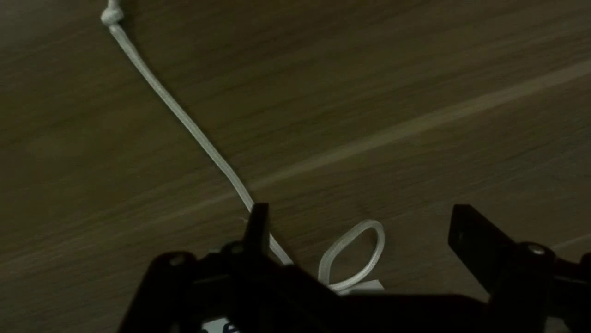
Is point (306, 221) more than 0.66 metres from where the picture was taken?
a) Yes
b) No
b)
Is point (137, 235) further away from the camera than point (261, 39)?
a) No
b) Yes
b)
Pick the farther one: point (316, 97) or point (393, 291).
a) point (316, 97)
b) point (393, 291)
b)
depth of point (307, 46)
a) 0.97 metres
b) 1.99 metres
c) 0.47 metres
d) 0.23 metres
d)
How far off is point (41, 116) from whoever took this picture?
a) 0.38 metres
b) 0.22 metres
b)
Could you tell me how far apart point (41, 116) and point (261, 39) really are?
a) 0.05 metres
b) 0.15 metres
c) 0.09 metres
b)
